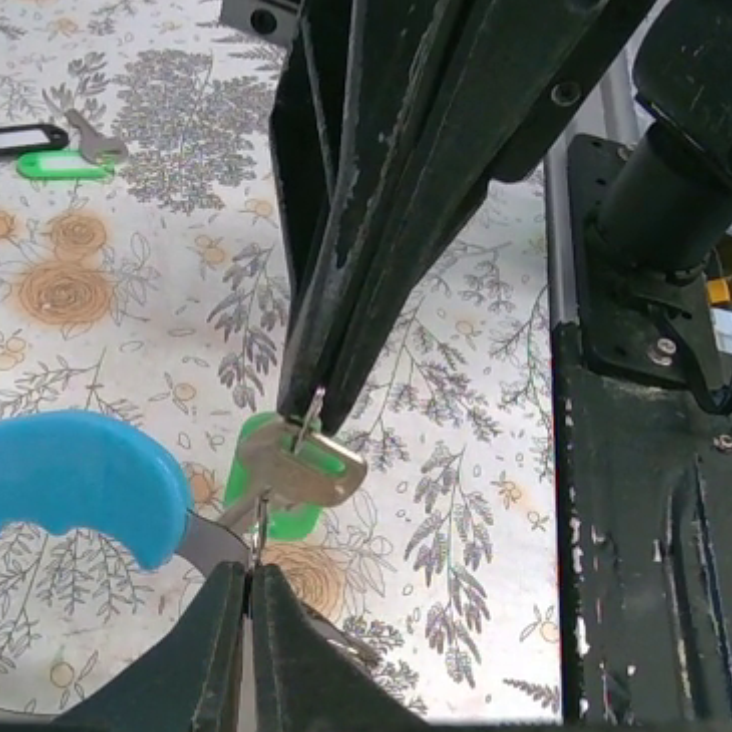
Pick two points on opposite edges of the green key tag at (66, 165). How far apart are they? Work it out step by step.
Physical span ≈ 4.9 cm
Opposite edges: (17, 165), (113, 165)
Span in the image = 113 - 17 = 96 px
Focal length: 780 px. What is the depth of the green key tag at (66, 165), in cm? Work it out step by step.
Depth = focal length × physical span / span in the image = 780 × 4.9 / 96 = 39.8 cm
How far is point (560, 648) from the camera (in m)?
0.299
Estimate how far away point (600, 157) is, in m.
0.468
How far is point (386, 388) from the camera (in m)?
0.354
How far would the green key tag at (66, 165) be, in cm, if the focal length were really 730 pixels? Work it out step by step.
Depth = focal length × physical span / span in the image = 730 × 4.9 / 96 = 37.3 cm
